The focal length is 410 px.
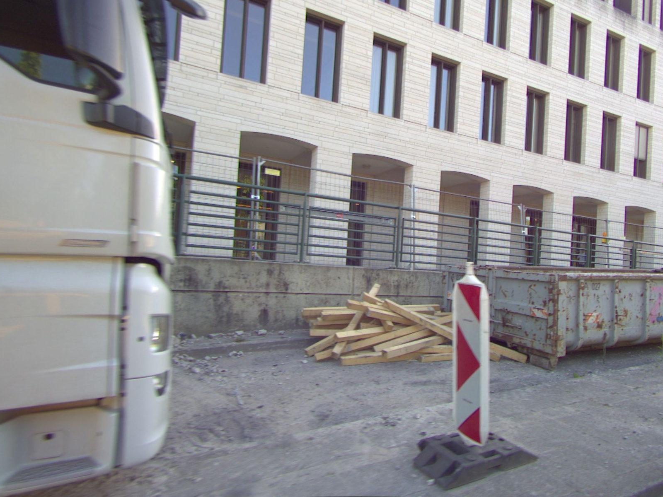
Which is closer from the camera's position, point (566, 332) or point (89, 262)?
point (89, 262)

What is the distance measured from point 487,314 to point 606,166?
56.9 feet

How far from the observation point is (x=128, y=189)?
217 cm

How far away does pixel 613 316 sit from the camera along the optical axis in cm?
576

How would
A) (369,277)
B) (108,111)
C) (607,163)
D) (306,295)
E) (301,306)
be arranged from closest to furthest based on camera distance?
1. (108,111)
2. (301,306)
3. (306,295)
4. (369,277)
5. (607,163)

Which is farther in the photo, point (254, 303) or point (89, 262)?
point (254, 303)

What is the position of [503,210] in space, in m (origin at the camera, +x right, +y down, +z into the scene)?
(6.94, -1.46, 16.00)

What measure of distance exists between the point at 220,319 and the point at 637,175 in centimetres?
2204

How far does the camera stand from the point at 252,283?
671 centimetres

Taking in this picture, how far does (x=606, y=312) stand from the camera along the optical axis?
570 cm

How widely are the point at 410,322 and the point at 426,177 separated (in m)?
9.17

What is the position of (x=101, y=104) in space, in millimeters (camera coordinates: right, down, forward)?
(-1142, -687, 2119)

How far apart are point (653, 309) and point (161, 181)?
726 cm

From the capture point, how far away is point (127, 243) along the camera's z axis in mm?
2156

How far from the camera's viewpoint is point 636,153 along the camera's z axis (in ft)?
64.2

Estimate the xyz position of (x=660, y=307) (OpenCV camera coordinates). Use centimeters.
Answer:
(532, 91, 625)

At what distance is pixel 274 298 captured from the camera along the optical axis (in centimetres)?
689

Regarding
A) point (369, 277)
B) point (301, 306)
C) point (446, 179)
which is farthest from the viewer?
point (446, 179)

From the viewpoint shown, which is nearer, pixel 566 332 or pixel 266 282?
pixel 566 332

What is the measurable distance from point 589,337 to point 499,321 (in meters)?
1.24

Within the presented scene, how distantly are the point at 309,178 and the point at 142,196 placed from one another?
36.2ft

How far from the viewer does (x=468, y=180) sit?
1697 cm

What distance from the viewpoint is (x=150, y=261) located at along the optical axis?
7.95ft
